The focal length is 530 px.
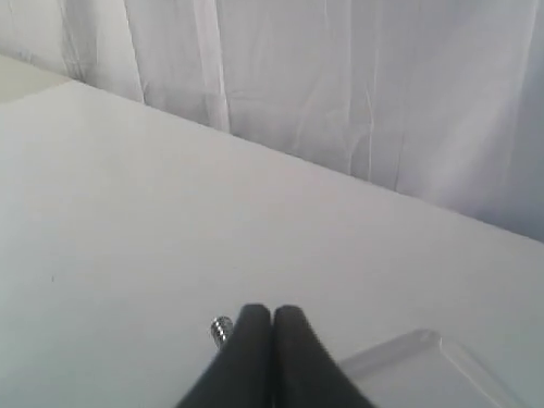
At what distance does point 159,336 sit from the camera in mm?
596

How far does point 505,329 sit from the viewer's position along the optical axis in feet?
1.992

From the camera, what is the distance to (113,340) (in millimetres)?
590

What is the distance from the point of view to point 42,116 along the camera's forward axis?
1085mm

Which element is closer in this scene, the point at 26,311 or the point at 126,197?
the point at 26,311

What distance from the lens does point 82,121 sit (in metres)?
1.071

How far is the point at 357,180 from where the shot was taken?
0.875m

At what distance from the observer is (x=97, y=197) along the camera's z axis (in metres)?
0.830

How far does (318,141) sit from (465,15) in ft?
1.040

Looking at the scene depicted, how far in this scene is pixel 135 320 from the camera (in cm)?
61.5

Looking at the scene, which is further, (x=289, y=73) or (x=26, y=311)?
(x=289, y=73)

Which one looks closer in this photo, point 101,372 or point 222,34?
point 101,372

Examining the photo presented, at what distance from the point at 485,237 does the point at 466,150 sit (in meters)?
0.123

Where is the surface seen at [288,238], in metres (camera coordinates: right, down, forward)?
(0.023, 0.048, 0.746)

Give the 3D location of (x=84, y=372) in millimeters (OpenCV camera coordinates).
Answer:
(-193, 173, 555)

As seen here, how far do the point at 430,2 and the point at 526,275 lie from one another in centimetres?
36.3

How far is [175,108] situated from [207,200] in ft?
1.136

